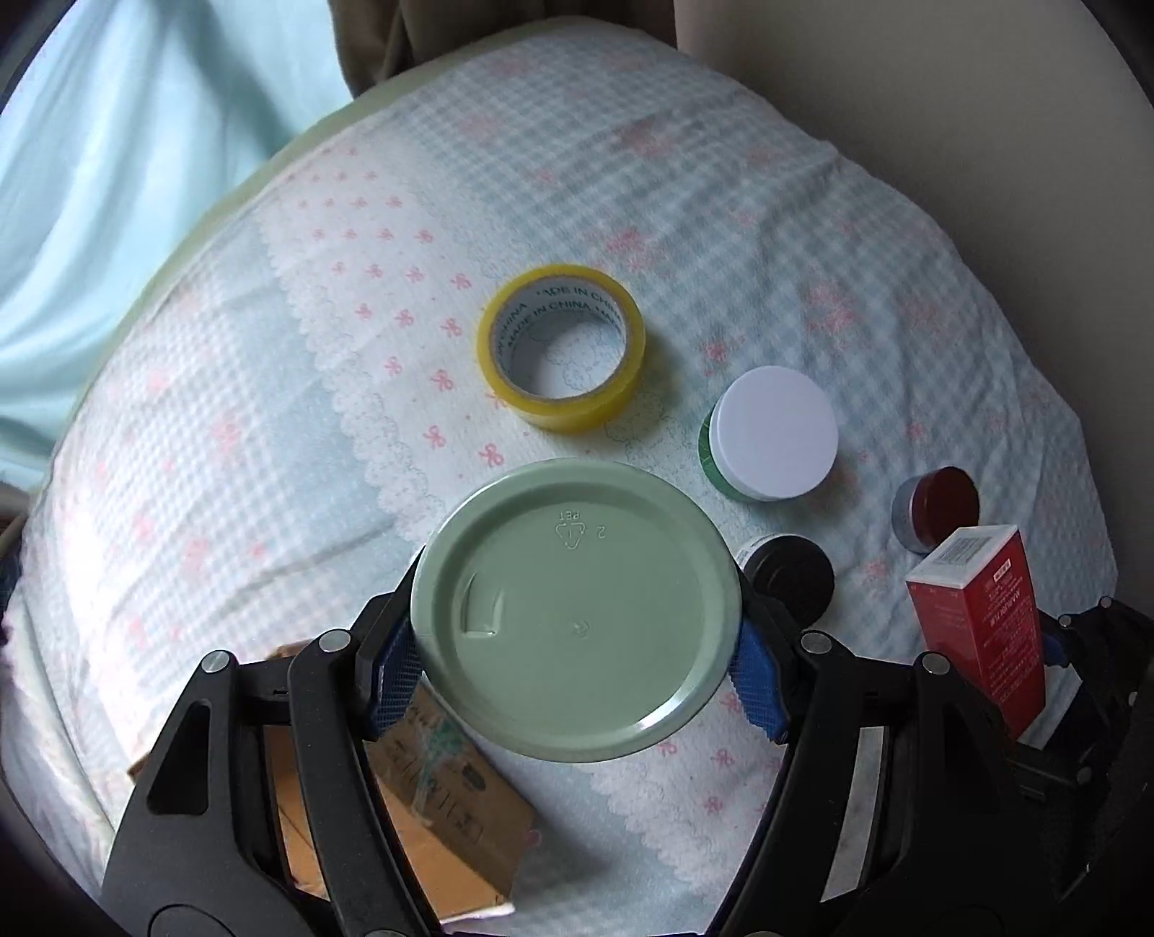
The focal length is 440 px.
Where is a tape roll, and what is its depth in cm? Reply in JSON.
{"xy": [562, 294], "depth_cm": 27.2}
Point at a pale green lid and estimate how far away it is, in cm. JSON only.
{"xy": [578, 593], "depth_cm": 8.4}
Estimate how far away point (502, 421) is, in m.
0.279
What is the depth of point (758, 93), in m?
0.478
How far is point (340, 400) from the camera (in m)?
0.289
